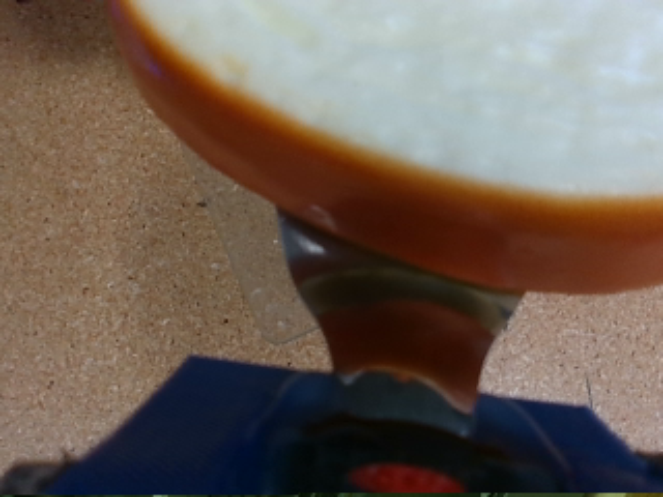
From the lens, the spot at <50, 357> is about 28 centimetres away.
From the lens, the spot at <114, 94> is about 32 centimetres away.
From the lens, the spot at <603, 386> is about 28 centimetres away.
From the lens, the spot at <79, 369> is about 28 centimetres away.
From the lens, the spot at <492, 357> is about 28 centimetres away.
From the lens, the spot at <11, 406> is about 27 centimetres away.
